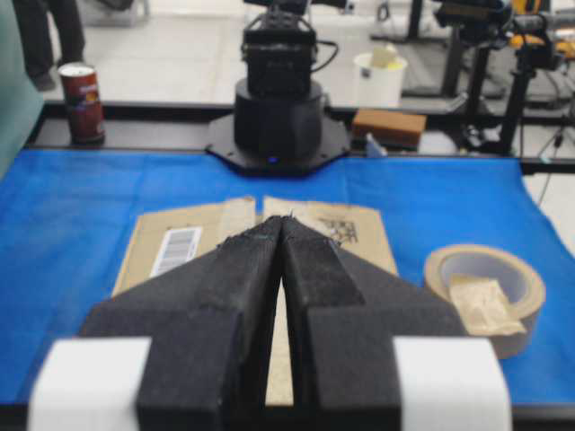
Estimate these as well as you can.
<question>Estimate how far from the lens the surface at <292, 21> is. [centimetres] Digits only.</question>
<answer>71.0</answer>
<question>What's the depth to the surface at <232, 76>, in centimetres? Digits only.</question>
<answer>320.2</answer>
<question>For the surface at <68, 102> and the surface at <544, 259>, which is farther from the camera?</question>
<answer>surface at <68, 102></answer>
